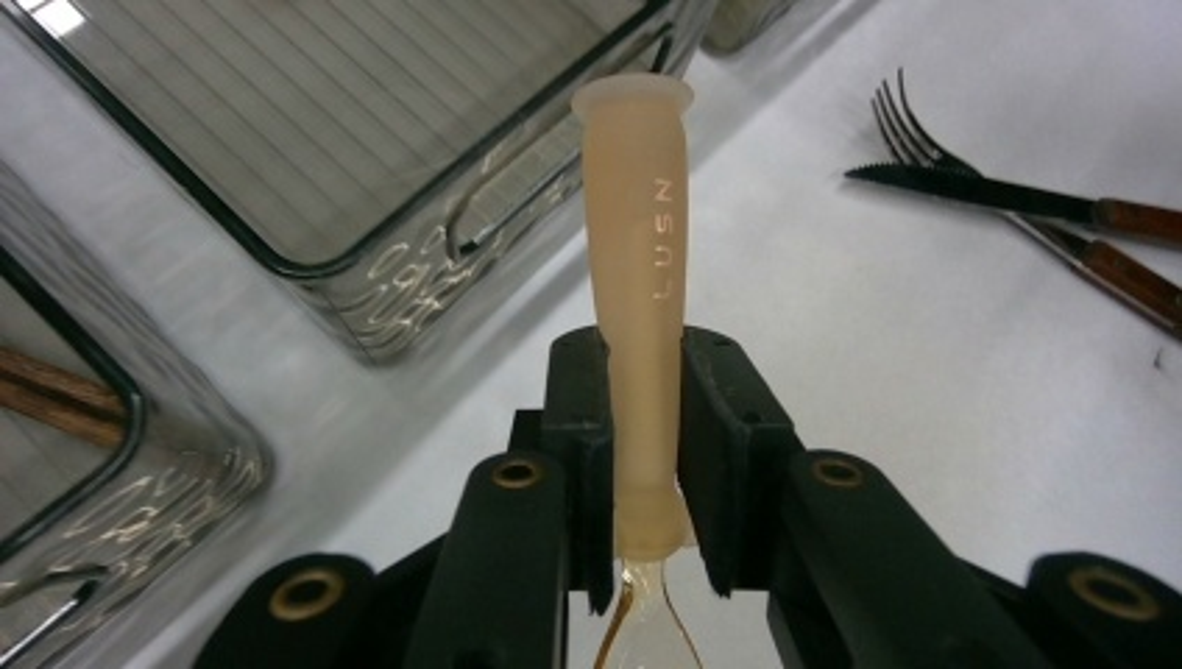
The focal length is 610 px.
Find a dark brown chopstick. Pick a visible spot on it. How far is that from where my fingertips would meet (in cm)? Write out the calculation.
Where the fingertips would meet: at (645, 370), depth ~ 11.2 cm
Dark brown chopstick: at (45, 394), depth ~ 15.7 cm
Forward = object depth - fingertip depth = 15.7 - 11.2 = 4.5 cm
Right of the fingertips ~ -15.3 cm
Down from the fingertips ~ 0.9 cm
Straight-line distance = sqrt(forward**2 + right**2 + down**2) = sqrt(4.5**2 + (-15.3)**2 + 0.9**2) = 16.0 cm
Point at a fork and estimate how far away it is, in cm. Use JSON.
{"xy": [1127, 280], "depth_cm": 22.4}
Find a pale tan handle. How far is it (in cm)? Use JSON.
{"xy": [625, 229], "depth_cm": 8.3}
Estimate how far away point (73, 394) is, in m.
0.158
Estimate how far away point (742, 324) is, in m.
0.204
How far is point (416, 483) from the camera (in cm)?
17.3
